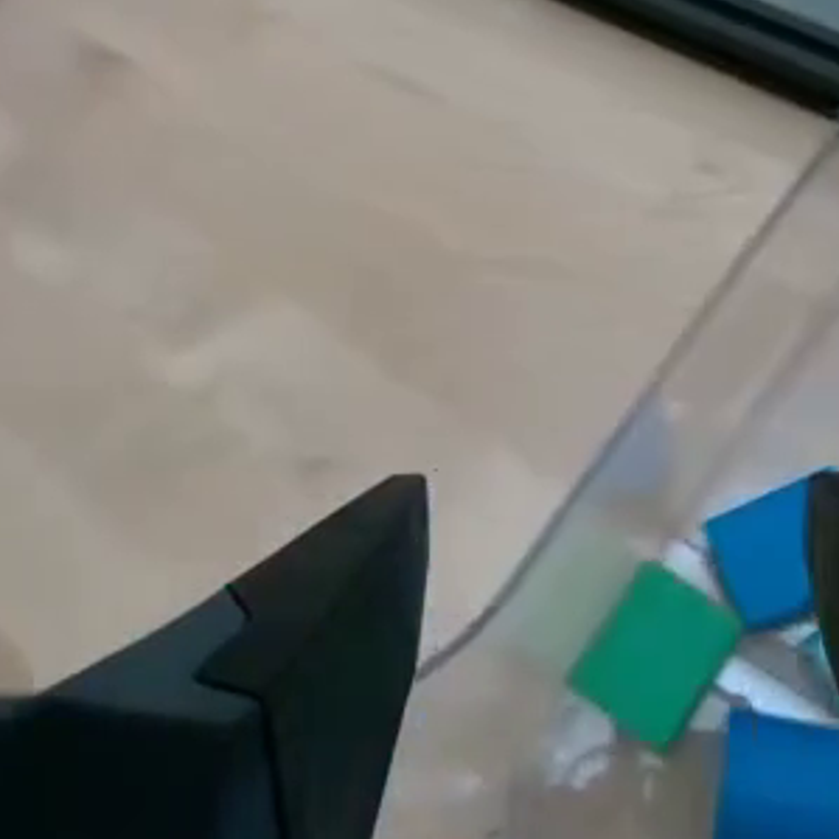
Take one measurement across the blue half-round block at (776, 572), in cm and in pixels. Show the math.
Physical size ≈ 3.1 cm
Edges: (753, 501), (792, 618)
Size in the image = √((792 - 753)² + (618 - 501)²) = 123 px
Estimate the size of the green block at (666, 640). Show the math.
Physical size ≈ 3.7 cm
Edges: (615, 717), (698, 593)
Size in the image = √((698 - 615)² + (717 - 593)²) = 149 px
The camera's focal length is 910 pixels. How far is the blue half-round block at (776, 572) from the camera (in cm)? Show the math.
Depth = focal length · physical size / size in the image = 910 · 3.1 / 123 = 22.9 cm
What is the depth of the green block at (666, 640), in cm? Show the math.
Depth = focal length · physical size / size in the image = 910 · 3.7 / 149 = 22.6 cm
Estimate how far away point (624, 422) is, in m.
0.280
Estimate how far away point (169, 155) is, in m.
0.356
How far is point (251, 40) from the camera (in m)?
0.376
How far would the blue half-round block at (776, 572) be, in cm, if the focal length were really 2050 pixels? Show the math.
Depth = focal length · physical size / size in the image = 2050 · 3.1 / 123 = 51.7 cm
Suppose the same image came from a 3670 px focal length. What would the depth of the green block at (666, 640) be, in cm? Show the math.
Depth = focal length · physical size / size in the image = 3670 · 3.7 / 149 = 91.1 cm
